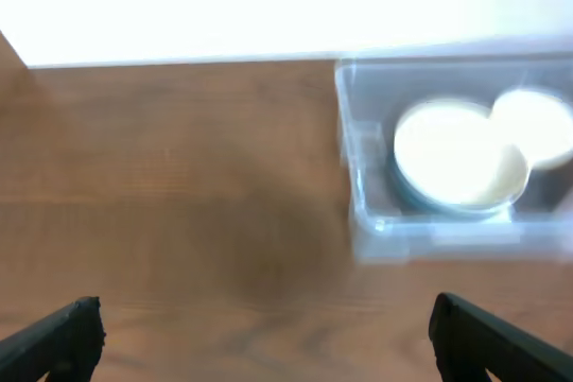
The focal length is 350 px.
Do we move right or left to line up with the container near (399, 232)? I'd say right.
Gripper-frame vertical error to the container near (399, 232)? You'd move 12.4 cm down.
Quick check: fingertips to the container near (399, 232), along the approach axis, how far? 23.2 cm along the approach axis.
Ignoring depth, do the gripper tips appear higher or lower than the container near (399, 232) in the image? In the image, the gripper tips appear lower than the container near (399, 232).
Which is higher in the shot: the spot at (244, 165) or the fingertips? The spot at (244, 165) is higher in the shot.
